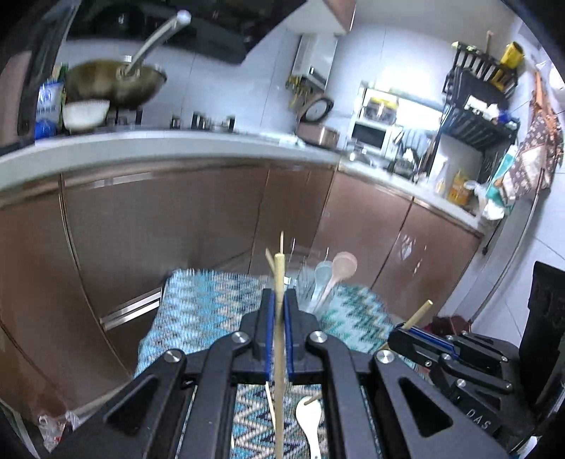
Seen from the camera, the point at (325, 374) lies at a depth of 2.5 inches.
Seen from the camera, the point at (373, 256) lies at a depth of 44.3 inches.
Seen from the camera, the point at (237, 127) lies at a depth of 44.8 inches.
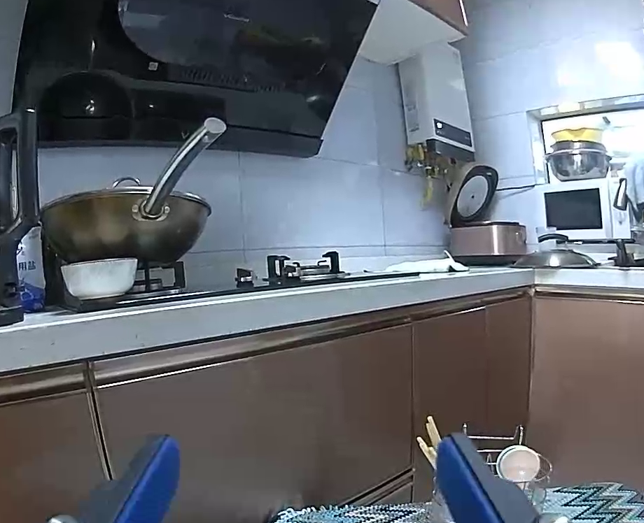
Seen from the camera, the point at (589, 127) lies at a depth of 58.4 inches.
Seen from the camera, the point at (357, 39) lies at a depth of 44.2 inches.
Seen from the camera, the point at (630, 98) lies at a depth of 52.7 inches.
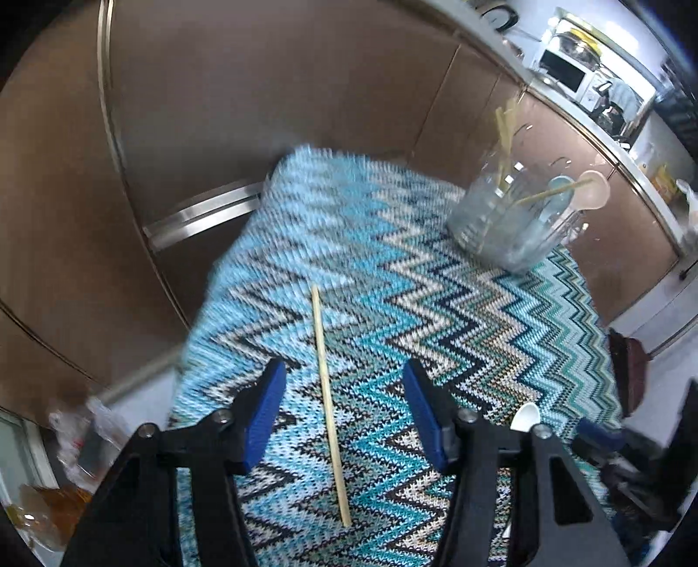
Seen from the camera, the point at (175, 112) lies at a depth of 7.4 inches.
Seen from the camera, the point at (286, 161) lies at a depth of 13.5 inches.
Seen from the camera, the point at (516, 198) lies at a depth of 9.2 inches.
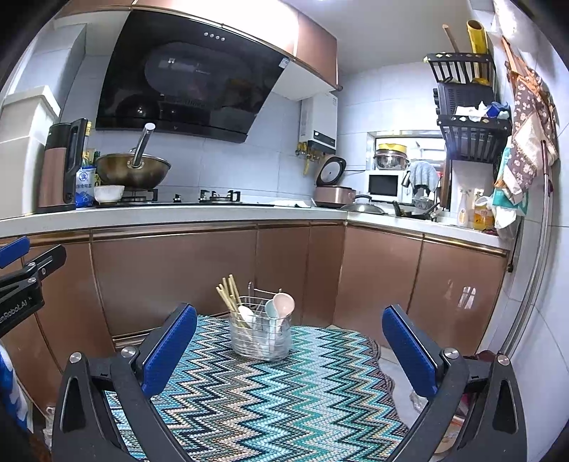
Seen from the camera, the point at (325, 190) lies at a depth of 63.6 inches.
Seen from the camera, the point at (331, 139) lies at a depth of 64.8 inches.
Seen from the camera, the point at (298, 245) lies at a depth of 37.8 inches.
